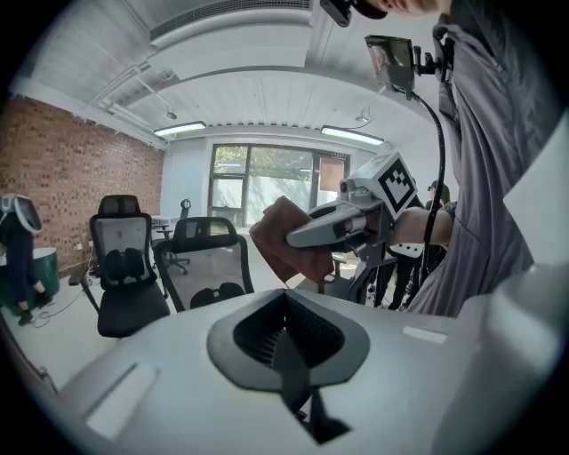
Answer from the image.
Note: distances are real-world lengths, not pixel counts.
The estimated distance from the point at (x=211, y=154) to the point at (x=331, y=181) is 10.4 feet.
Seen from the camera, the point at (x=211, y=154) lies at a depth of 9.7 feet.
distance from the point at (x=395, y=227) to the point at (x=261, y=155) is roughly 11.6 feet
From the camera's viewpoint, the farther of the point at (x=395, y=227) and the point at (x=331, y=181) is the point at (x=331, y=181).
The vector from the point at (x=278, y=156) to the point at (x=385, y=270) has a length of 10.4 feet.
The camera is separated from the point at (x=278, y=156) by 10.4 feet.
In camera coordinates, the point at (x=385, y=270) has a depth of 4.0 feet.
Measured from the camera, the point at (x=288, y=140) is 9.5 feet away.
